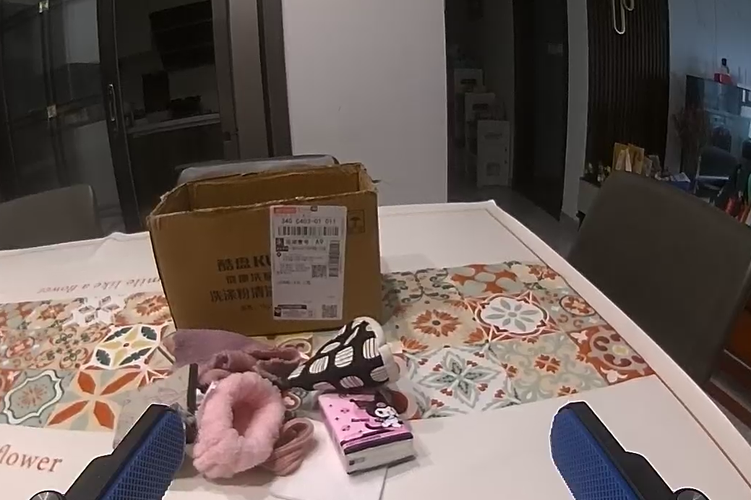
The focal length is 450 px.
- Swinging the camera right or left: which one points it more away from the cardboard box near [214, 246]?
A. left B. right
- B
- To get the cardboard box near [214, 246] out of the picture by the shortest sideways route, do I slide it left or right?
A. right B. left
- B
